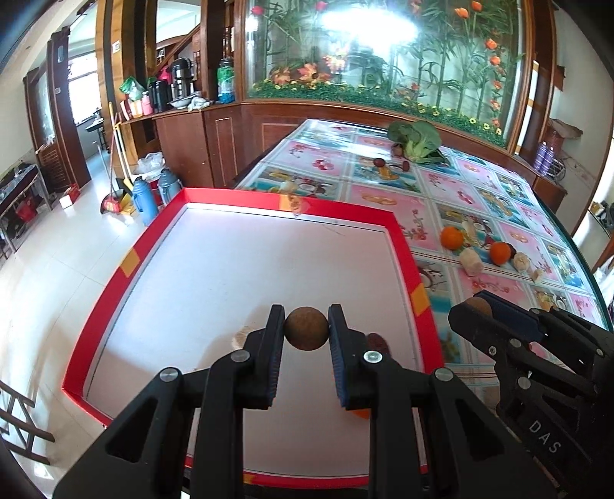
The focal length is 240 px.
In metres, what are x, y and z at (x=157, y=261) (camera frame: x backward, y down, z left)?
(-0.202, 0.008, 0.145)

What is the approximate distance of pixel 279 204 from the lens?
264 millimetres

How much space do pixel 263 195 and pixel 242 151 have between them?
1.345m

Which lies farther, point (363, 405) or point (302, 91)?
point (302, 91)

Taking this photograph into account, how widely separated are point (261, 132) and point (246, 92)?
0.288 m

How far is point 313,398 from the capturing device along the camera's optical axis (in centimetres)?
13.1

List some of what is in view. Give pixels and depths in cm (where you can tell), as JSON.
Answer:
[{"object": "table", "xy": [460, 191], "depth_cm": 38.8}, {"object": "tray", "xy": [245, 200], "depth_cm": 26.6}, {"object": "floor tiles", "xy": [46, 288]}, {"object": "brown ball", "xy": [306, 327], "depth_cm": 10.5}, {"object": "glass panel", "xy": [368, 23]}]

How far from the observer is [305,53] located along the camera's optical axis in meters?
0.980

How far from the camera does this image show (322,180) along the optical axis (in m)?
0.363

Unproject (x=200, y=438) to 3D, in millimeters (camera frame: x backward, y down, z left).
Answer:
(-41, 46, 26)

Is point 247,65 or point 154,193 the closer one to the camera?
point 247,65

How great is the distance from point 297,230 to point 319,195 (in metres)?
0.098

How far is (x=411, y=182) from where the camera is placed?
1.269 feet

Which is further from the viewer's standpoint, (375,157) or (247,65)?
(247,65)

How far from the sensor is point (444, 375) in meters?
0.061

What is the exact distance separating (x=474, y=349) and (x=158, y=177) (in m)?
1.770

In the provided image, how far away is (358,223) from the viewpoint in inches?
10.70

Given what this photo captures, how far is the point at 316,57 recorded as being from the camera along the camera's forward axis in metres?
0.982
